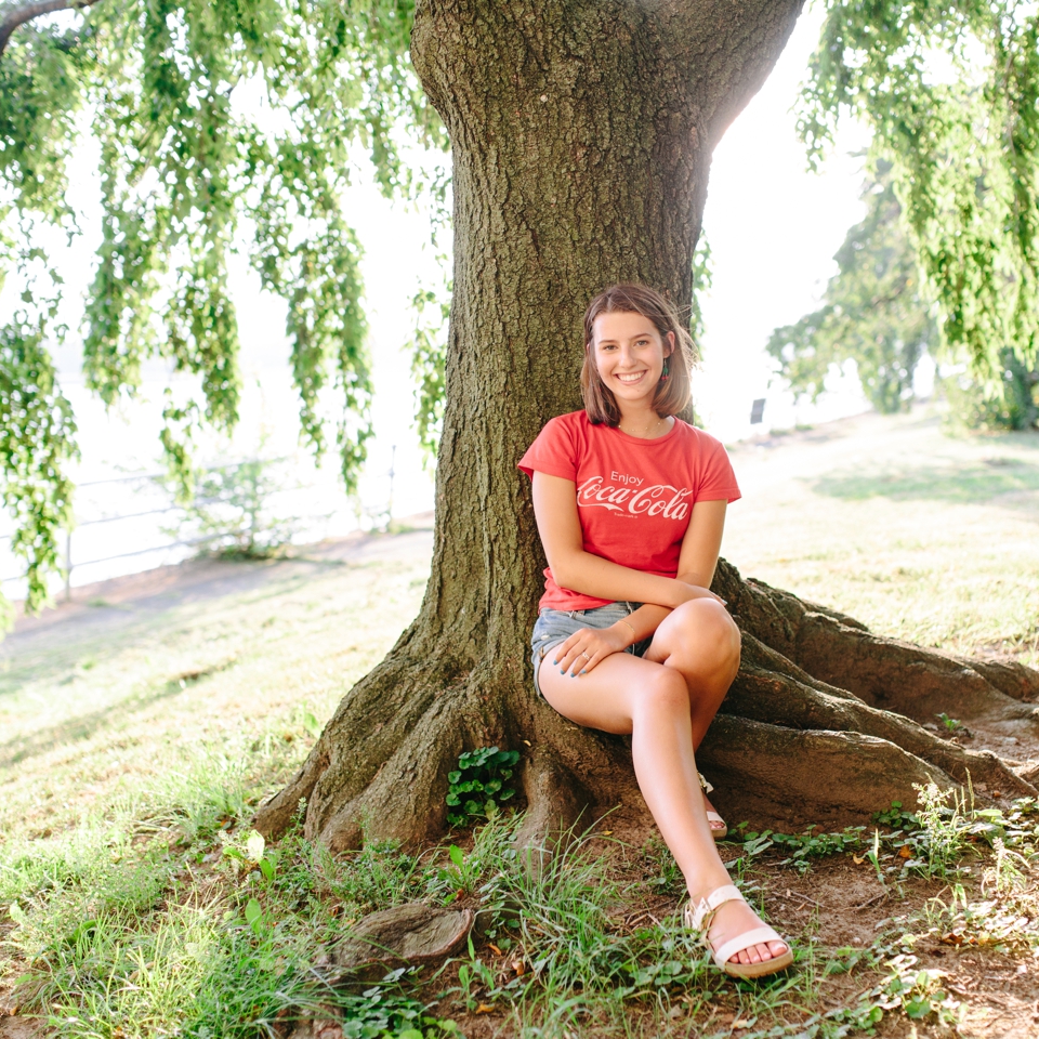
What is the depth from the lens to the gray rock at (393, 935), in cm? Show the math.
Edge pixels: (328, 960), (474, 915)
Physical size across the view ~ 37.2 cm
Size in pixels = sqrt((474 - 328)**2 + (960 - 915)**2) = 153 px
Focal length ~ 1010 px
Distance = focal length * physical size / size in pixels = 1010 * 37.2 / 153 = 245.6 cm
